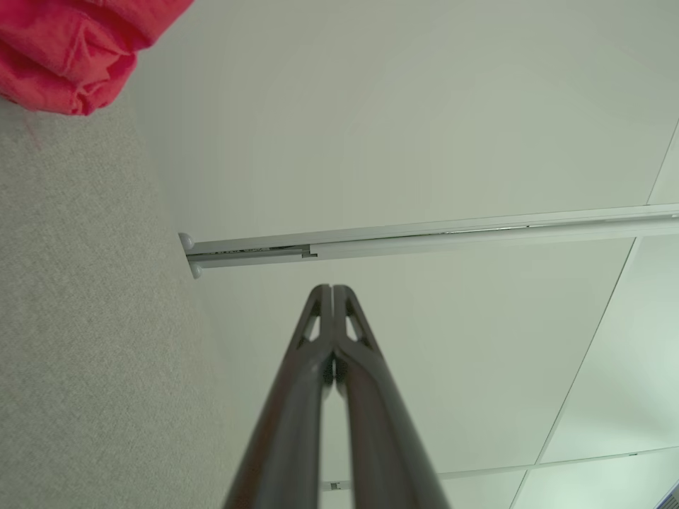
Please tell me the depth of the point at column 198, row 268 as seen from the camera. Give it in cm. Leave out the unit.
78.2
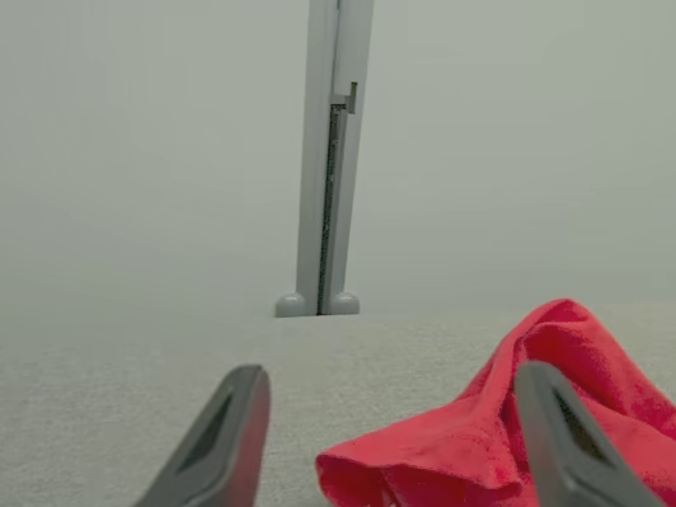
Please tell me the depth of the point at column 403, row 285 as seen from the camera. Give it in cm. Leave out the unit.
87.1
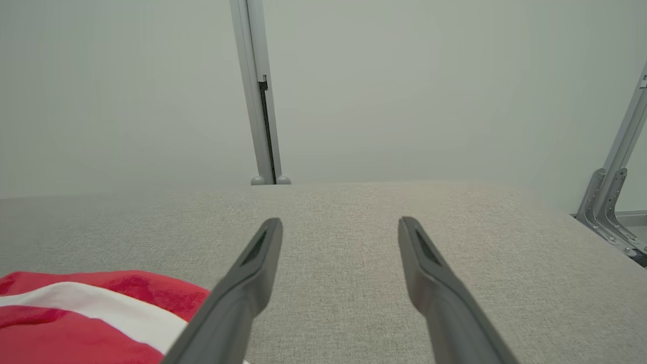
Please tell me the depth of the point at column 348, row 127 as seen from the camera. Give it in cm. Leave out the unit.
77.2
